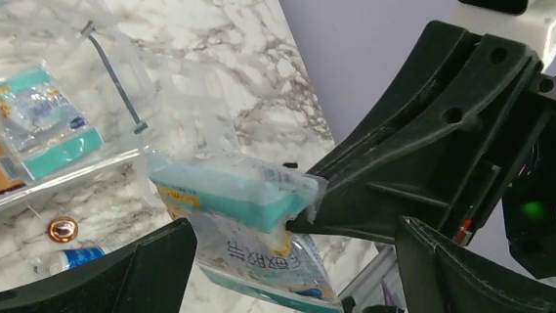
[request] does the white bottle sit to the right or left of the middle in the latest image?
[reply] Left.
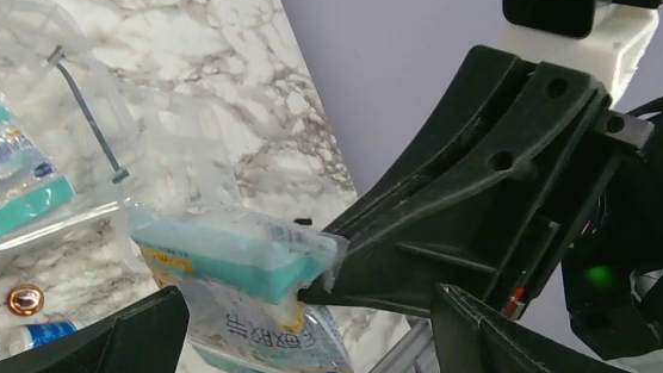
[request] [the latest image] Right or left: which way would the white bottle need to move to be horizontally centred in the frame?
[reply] Right.
